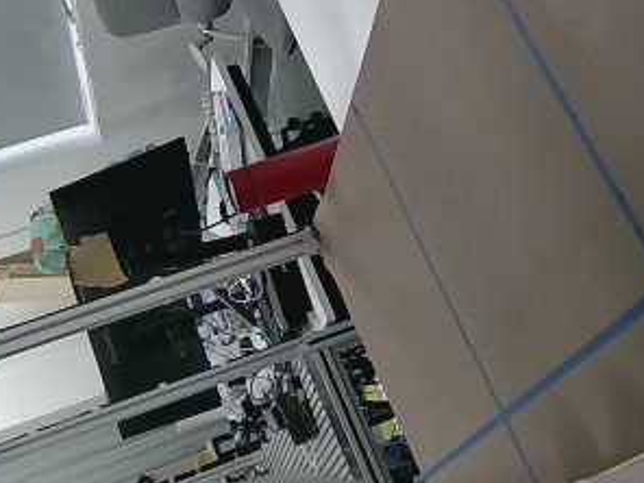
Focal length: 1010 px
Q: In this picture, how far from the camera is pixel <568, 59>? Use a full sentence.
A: Along the camera's viewing axis, pixel <568, 59> is 0.715 m out.
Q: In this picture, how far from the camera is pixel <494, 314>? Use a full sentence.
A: Along the camera's viewing axis, pixel <494, 314> is 0.998 m out.
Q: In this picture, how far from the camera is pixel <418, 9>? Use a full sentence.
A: Along the camera's viewing axis, pixel <418, 9> is 0.923 m out.
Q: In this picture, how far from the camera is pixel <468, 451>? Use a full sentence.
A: Along the camera's viewing axis, pixel <468, 451> is 1.206 m out.
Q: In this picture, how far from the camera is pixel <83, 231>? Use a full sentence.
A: Along the camera's viewing axis, pixel <83, 231> is 2.241 m out.
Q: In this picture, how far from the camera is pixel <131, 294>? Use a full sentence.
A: Along the camera's viewing axis, pixel <131, 294> is 1.454 m out.
